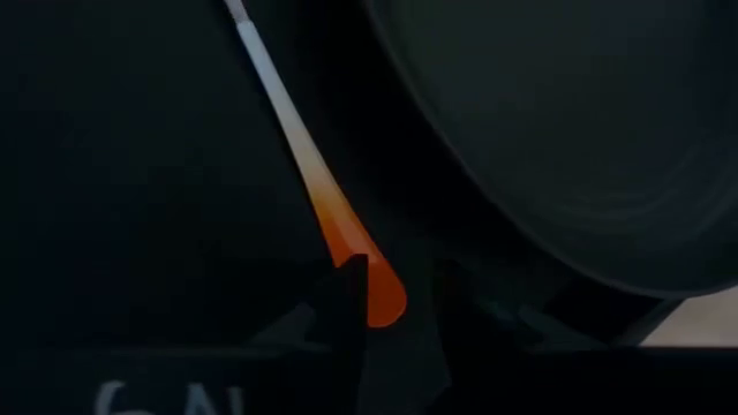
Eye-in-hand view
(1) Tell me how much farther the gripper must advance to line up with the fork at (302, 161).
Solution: About 0.009 m.
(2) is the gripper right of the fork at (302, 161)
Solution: yes
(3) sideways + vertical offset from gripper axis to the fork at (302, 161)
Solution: Left 0.030 m, then up 0.032 m.
